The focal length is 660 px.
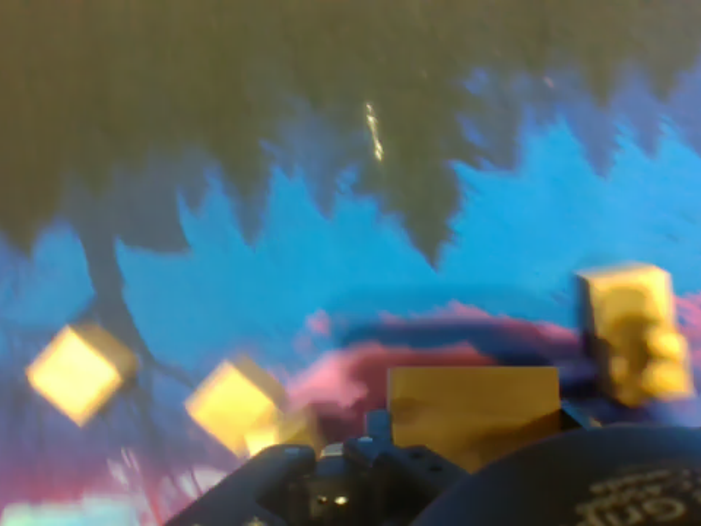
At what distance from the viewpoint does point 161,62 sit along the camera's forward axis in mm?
314

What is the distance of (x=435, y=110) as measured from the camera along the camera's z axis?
0.315 meters

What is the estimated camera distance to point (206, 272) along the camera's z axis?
0.322 metres

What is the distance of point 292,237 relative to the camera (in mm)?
320

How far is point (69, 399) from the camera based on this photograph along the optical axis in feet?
0.976

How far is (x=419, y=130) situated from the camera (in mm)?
315

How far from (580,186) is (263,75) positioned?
16.0 centimetres

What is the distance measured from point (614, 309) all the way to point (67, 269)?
0.840ft

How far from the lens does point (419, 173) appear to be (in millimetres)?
317

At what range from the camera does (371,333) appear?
32.3cm

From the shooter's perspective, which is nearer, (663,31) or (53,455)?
(663,31)

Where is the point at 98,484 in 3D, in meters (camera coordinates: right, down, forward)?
(-0.125, 0.110, 0.331)

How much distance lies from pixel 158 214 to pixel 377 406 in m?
0.142

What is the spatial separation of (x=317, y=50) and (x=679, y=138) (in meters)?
0.177

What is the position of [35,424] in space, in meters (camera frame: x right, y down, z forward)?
(-0.155, 0.080, 0.329)

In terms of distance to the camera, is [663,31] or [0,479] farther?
[0,479]

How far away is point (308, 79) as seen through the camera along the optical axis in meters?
0.314

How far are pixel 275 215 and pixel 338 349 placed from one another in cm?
7.2

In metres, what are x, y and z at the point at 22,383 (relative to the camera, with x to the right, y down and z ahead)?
(-0.161, 0.059, 0.328)

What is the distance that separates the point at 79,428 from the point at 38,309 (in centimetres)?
6.2
